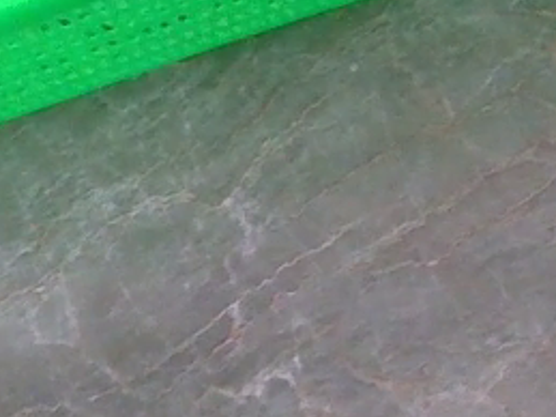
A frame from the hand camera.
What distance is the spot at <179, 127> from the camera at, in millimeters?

Approximately 358 millimeters.

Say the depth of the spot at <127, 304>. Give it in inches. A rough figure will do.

Approximately 13 inches.

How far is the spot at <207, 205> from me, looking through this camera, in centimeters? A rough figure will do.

Approximately 34 centimeters.

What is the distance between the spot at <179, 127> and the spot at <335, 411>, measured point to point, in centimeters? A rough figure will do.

Approximately 14 centimeters.

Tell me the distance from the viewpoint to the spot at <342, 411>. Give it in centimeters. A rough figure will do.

Approximately 29 centimeters.

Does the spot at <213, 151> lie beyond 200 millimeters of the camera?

Yes.

